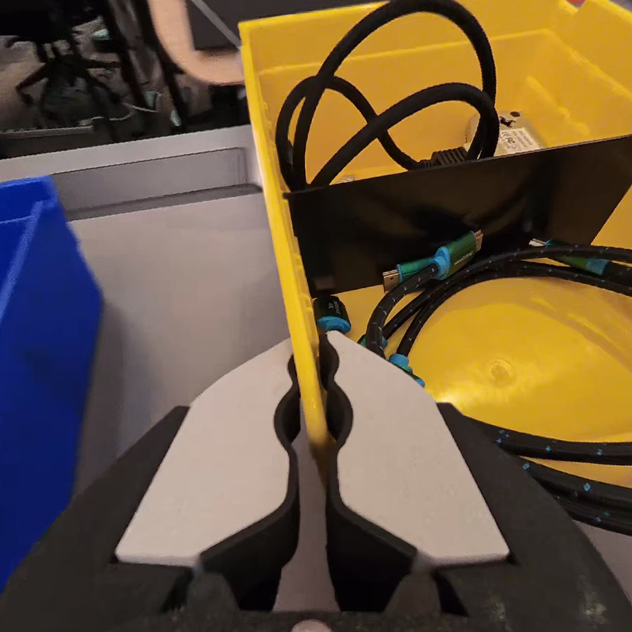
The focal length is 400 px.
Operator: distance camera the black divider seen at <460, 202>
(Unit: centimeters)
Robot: 22.0
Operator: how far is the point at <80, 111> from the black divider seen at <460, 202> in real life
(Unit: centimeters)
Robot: 286.8
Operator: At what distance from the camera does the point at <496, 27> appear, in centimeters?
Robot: 29.2
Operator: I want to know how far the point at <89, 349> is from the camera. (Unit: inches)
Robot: 12.1
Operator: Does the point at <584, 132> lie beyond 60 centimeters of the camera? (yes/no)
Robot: No.
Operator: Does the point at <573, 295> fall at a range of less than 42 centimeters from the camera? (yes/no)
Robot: Yes.
